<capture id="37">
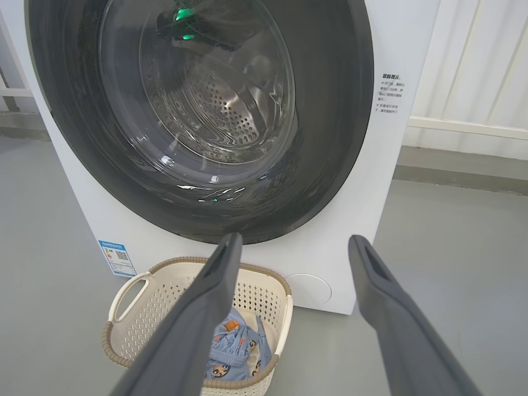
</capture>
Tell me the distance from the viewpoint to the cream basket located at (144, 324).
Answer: It's roughly 508 mm from the lens.
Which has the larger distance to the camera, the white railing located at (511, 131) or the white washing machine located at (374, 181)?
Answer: The white railing, I'd say.
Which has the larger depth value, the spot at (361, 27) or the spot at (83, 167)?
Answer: It would be the spot at (83, 167).
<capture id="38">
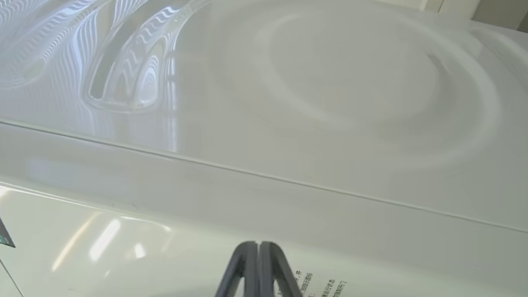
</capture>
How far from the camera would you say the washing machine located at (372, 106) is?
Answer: Approximately 322 mm.
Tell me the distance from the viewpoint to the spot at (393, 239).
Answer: Looks like 218 mm.
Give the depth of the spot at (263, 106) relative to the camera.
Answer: About 301 mm from the camera.
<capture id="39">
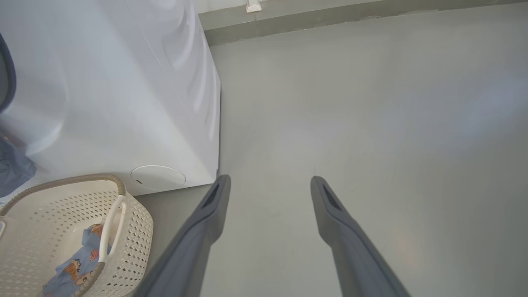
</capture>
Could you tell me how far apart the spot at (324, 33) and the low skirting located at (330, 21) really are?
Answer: It comes to 85 mm.
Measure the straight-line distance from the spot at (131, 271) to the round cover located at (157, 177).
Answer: About 173 mm.
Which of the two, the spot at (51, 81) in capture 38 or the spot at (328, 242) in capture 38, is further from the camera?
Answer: I'd go with the spot at (51, 81) in capture 38.
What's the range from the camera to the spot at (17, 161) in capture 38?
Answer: Depth: 228 mm.
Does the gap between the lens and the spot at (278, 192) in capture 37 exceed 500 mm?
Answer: no
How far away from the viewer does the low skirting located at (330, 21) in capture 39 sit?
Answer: Depth: 884 mm.
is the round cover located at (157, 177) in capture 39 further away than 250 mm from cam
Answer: yes
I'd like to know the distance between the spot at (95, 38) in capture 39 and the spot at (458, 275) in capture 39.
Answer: Roughly 603 mm.
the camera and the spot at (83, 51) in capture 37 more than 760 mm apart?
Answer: no
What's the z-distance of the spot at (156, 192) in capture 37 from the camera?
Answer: The depth is 457 mm.
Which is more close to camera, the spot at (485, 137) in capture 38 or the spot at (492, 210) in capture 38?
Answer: Should be the spot at (492, 210) in capture 38.
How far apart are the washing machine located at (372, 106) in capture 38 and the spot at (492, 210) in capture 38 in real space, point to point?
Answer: Estimated: 119 mm.
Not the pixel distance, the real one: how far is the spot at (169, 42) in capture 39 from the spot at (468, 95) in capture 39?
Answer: Roughly 752 mm.
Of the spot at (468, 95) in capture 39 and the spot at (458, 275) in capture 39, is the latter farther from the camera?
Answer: no
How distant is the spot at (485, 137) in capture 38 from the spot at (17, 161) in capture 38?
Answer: They're about 333 mm apart.
